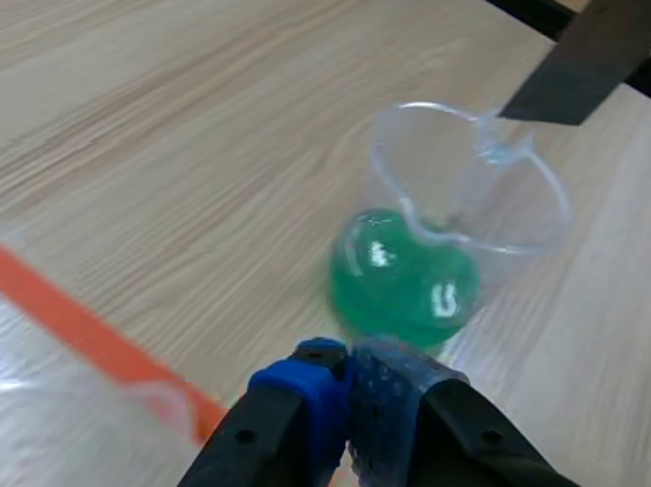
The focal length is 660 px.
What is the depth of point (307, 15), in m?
0.492
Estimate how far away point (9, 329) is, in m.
0.268
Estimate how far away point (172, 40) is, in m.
0.422
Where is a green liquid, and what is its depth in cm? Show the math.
Pixel: (404, 287)
Opposite edges: (336, 248), (463, 325)
Size in pixels = sqrt((463 - 336)**2 + (325 - 248)**2) = 149 px
Physical size ~ 7.0 cm
Distance = focal length * physical size / size in pixels = 660 * 7.0 / 149 = 31.0 cm
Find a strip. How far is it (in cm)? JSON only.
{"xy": [30, 291], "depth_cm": 28.1}
